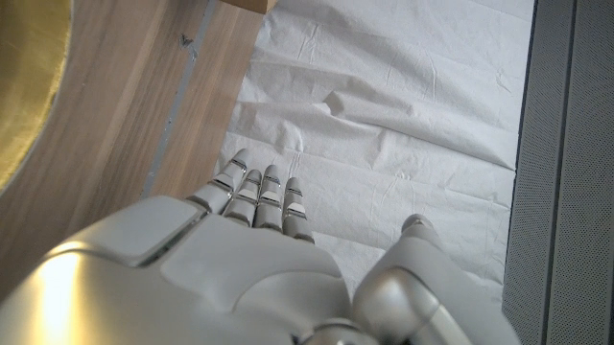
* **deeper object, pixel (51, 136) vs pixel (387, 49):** Pixel (387, 49).
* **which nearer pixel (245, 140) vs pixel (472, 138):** Pixel (245, 140).
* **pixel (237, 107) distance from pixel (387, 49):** 18 inches.
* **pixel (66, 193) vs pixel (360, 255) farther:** Pixel (360, 255).
